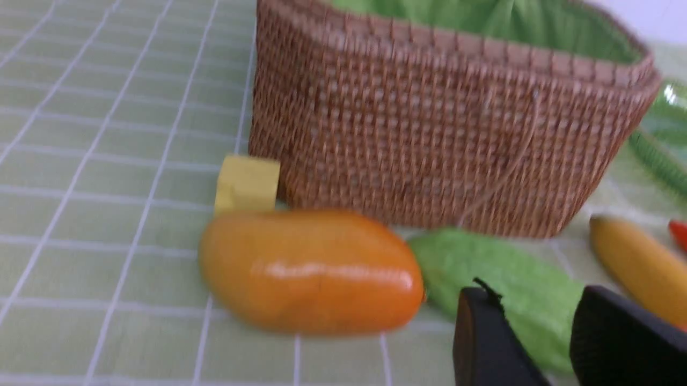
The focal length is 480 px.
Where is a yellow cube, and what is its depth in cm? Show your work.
Location: (249, 173)
Opposite edges: (217, 184), (276, 191)
Span in pixels = sqrt((276 - 217)^2 + (191 - 184)^2) = 59 px
True span: about 3.4 cm
Distance = focal length * true span / span in pixels = 480 * 3.4 / 59 = 27.7 cm
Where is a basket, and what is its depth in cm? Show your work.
Location: (432, 127)
Opposite edges: (253, 108), (637, 123)
Span in pixels = sqrt((637 - 253)^2 + (123 - 108)^2) = 384 px
True span: about 24.6 cm
Distance = focal length * true span / span in pixels = 480 * 24.6 / 384 = 30.8 cm
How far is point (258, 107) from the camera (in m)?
0.33
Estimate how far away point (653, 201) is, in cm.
43.9
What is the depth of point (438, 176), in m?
0.32
